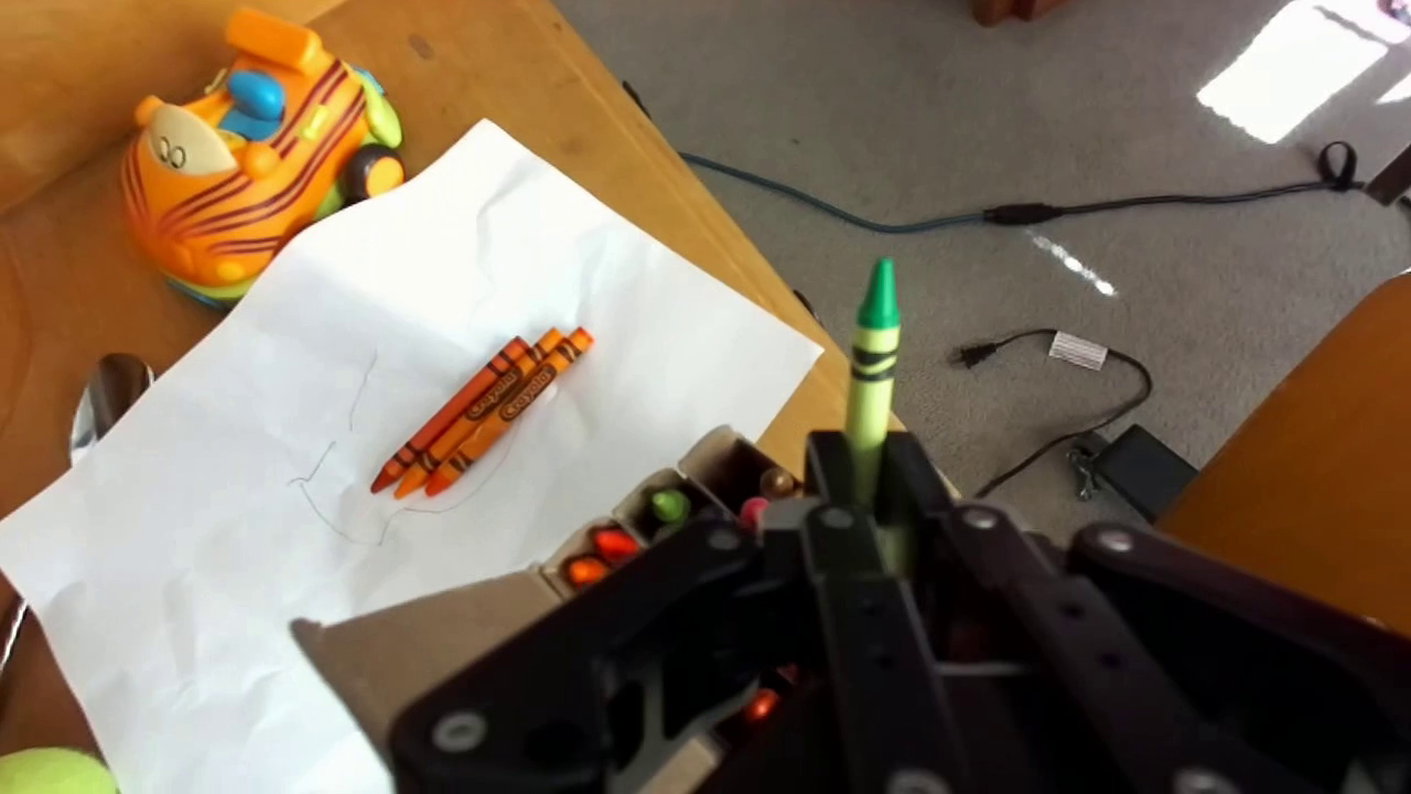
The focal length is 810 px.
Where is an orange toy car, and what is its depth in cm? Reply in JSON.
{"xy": [251, 158], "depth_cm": 31.7}
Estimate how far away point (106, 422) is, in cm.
33.9
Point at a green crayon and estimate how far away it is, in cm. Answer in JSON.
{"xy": [879, 318], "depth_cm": 15.8}
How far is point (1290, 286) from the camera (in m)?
1.052
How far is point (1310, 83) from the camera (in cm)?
114.4
